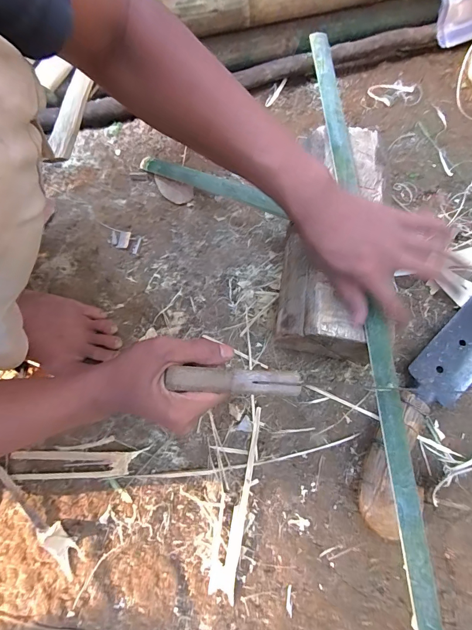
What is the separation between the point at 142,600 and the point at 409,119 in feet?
2.674

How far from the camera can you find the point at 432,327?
1.492 feet

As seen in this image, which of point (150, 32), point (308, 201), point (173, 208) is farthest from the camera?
point (173, 208)

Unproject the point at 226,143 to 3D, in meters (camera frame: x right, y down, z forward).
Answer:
(-0.008, -0.149, 0.286)

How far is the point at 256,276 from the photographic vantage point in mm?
493

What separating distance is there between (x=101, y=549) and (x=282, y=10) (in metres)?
0.834

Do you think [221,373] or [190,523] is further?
[190,523]

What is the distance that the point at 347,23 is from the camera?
0.581 metres

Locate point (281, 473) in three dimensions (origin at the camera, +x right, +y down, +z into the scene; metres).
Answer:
(0.057, 0.194, 0.409)

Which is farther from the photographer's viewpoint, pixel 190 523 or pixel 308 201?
pixel 190 523

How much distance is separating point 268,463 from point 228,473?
0.167 feet

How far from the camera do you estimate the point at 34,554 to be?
0.411 meters

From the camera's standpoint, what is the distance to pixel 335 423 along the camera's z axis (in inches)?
16.50

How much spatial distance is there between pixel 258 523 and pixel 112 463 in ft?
0.628

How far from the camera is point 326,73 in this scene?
43.4cm

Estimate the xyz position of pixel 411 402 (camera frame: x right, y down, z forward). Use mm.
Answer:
(214, 106, 389)

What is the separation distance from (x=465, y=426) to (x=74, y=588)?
504 mm

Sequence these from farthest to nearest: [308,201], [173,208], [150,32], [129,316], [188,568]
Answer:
[173,208], [129,316], [188,568], [308,201], [150,32]

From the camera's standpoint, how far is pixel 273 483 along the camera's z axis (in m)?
0.408

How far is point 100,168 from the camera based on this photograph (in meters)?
0.592

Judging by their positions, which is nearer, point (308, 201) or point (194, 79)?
point (194, 79)

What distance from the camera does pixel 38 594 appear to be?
399 mm

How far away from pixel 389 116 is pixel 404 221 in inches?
15.96
